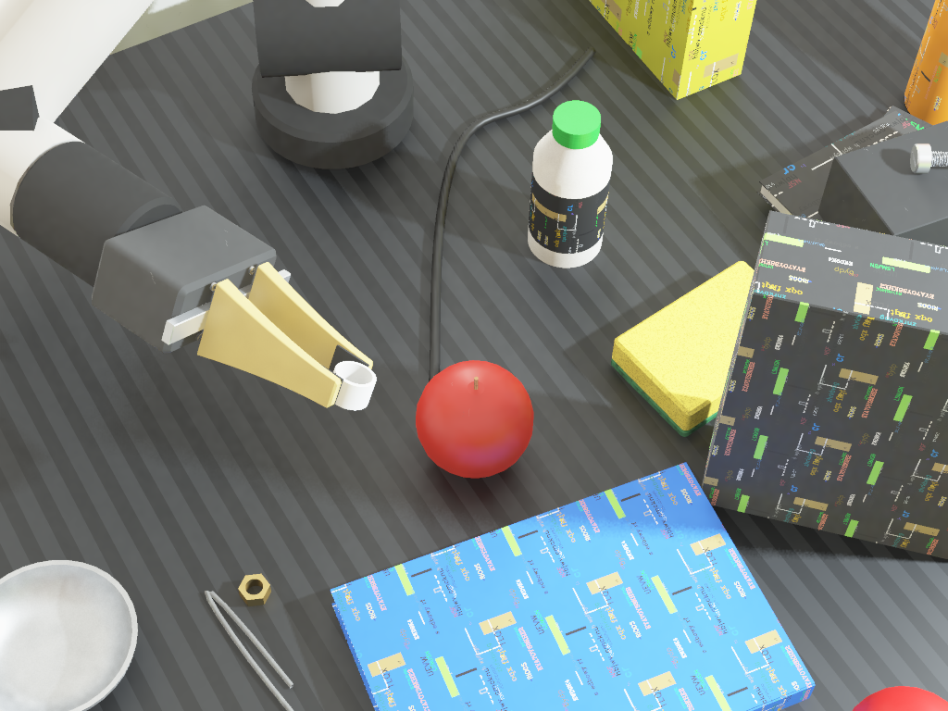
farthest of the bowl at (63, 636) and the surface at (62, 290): the surface at (62, 290)
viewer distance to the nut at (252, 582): 92 centimetres
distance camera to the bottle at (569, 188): 101 centimetres
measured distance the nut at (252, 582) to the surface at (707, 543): 27 centimetres
